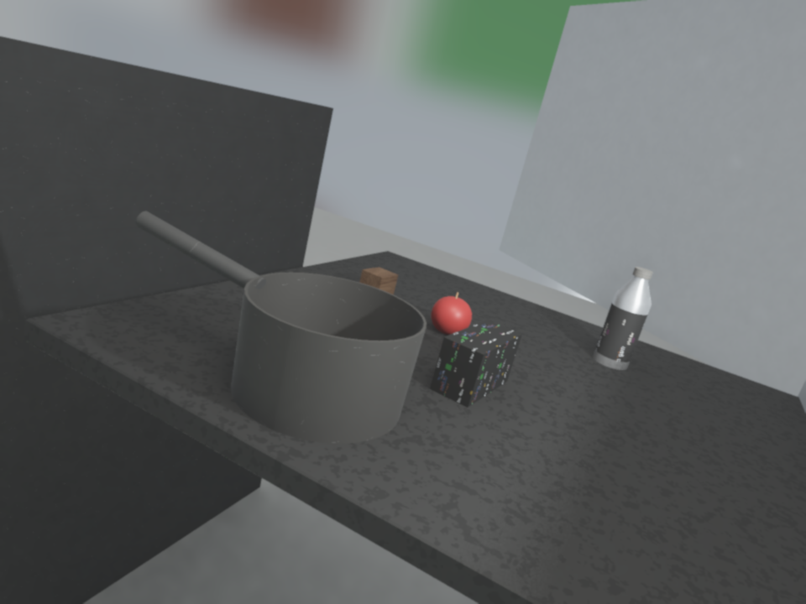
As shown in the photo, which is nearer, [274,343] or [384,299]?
[274,343]

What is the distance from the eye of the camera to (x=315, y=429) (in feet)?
1.95

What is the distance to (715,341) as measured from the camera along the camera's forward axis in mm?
4221

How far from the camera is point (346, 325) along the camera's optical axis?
76.4 cm

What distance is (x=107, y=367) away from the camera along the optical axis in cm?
64.8

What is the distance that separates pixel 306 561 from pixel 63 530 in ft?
2.04

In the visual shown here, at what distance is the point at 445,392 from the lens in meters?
0.77

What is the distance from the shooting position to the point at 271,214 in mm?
1425

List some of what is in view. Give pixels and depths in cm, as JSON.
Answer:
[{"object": "box", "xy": [474, 361], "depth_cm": 73.9}, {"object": "pot", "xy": [307, 363], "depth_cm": 57.2}]

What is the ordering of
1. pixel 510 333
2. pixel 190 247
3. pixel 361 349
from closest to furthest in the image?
pixel 361 349
pixel 190 247
pixel 510 333

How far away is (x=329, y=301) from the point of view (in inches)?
29.73

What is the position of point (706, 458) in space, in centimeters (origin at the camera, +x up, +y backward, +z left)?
(-20.3, -77.9, -39.3)

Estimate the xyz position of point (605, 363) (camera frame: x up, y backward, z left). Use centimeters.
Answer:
(-10.6, -103.6, -35.0)

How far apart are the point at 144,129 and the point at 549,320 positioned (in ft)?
2.75

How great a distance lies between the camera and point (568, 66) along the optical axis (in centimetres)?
581.1

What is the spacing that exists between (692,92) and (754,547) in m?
4.72

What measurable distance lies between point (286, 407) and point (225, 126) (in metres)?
0.80

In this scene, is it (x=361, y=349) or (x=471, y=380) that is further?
(x=471, y=380)
